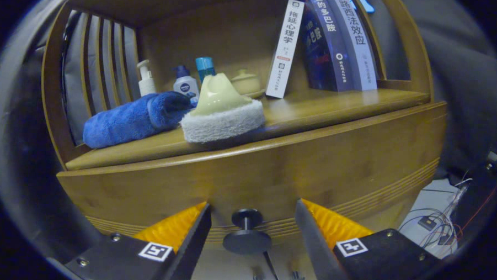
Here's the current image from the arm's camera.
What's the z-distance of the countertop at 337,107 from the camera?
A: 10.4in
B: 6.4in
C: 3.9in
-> B: 6.4in
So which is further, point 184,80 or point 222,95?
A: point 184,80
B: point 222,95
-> A: point 184,80
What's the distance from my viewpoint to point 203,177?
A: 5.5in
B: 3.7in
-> A: 5.5in
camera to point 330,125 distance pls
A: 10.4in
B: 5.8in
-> B: 5.8in
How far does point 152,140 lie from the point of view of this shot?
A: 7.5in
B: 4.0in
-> A: 7.5in
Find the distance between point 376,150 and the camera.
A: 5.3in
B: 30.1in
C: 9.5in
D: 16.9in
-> A: 5.3in
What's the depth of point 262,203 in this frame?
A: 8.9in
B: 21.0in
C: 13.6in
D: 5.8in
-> D: 5.8in
